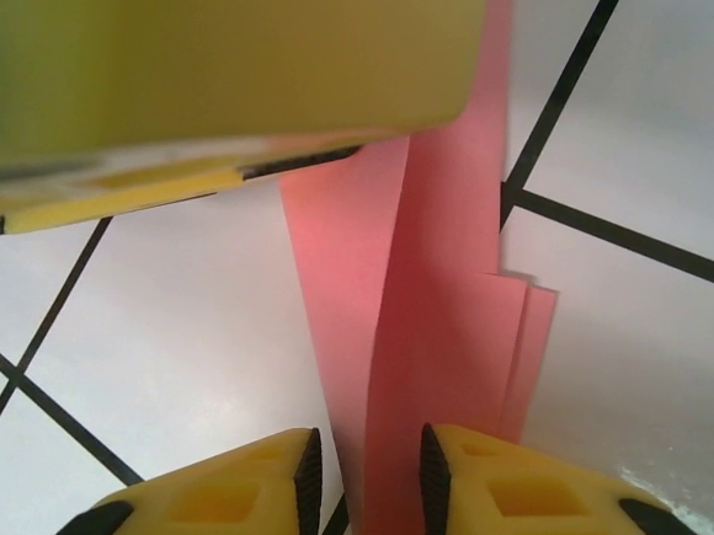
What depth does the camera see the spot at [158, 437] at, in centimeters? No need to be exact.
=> roughly 12 cm
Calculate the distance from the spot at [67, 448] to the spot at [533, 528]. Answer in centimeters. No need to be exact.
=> roughly 12 cm
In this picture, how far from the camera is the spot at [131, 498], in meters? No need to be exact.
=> roughly 0.07 m
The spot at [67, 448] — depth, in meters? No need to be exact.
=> roughly 0.13 m
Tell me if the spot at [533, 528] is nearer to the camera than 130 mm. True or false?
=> true
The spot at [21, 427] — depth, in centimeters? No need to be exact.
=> roughly 13 cm
